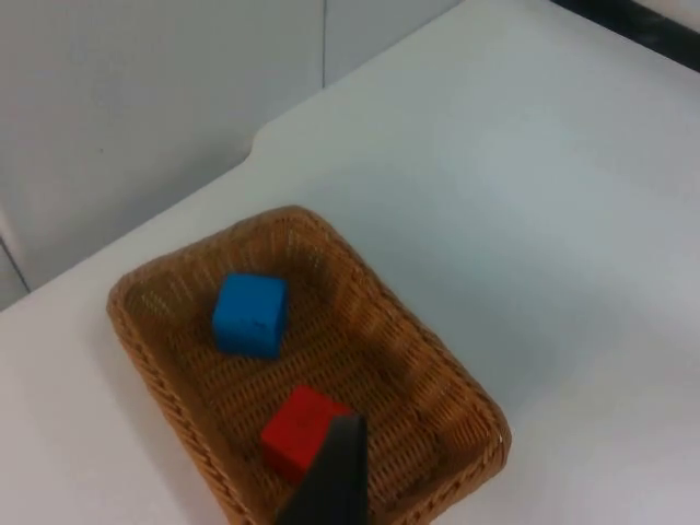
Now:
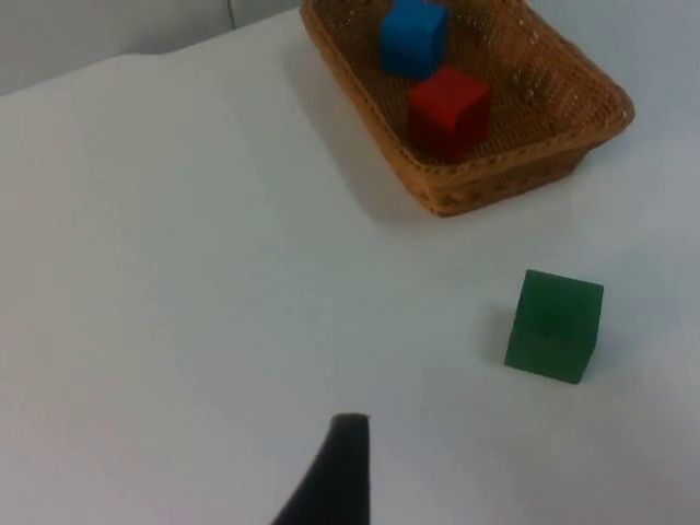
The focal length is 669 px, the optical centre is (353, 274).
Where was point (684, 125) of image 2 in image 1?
[549, 380]
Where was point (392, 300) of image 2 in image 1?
out of view
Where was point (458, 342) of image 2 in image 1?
out of view
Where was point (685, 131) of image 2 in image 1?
[552, 389]
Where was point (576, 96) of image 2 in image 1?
[443, 393]
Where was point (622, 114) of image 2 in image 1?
[499, 440]
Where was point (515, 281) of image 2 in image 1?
out of view
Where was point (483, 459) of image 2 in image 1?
out of view
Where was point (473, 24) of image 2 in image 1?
[313, 273]
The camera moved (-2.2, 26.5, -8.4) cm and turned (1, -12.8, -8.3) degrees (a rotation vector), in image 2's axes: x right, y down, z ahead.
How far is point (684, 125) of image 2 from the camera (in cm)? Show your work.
Match in image 1: (549, 380)
Lens distortion: small
Corrected for the turn = (549, 380) rotated by (-1, 12.8, 8.3) degrees = (705, 444)
Disparity in y = 444 − 125 = 319 px
Pixels from centre = 444 − 274 = 170 px
Depth = (focal length × move down − pixels from centre × move ahead) ÷ disparity = (669 × 26.5 − 170 × (-8.4)) ÷ 319 = (17728.5 − (-1428)) ÷ 319 = 19156.5 ÷ 319 = 60.1 cm
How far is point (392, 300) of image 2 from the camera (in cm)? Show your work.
Match in image 1: out of view, so can't triangulate
Depth by eye ≈ 49.5 cm
